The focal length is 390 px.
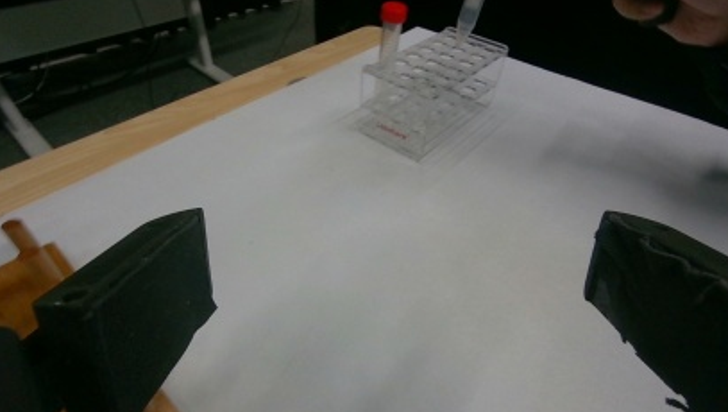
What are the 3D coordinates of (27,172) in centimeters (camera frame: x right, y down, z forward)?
(-32.7, -3.2, 37.3)

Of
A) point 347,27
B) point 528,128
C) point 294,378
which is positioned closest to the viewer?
point 294,378

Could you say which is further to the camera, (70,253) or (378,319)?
(70,253)

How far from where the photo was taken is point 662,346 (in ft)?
0.229

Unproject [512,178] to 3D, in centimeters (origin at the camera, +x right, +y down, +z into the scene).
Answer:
(14.4, -2.7, 37.8)

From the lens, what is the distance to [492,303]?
275 mm

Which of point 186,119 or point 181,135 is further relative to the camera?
point 186,119

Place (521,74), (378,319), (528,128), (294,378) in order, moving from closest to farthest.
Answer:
(294,378) < (378,319) < (528,128) < (521,74)

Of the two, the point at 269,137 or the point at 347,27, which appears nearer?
the point at 269,137

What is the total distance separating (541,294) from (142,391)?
0.275m

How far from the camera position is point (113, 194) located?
330 mm

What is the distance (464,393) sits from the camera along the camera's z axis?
0.229 m

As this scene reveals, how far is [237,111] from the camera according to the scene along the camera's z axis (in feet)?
1.427

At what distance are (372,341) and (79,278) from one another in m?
0.209

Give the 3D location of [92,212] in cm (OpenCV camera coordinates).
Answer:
(-22.3, 0.5, 31.4)

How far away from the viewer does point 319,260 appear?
0.965 feet

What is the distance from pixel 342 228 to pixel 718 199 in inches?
14.09

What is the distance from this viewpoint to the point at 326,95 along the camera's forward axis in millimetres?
473

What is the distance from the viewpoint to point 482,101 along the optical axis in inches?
18.80

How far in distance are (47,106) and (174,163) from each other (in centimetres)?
161.6

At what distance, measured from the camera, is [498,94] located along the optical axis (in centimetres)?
50.0

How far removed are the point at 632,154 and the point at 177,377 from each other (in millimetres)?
469

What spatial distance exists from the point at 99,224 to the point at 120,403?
0.300m
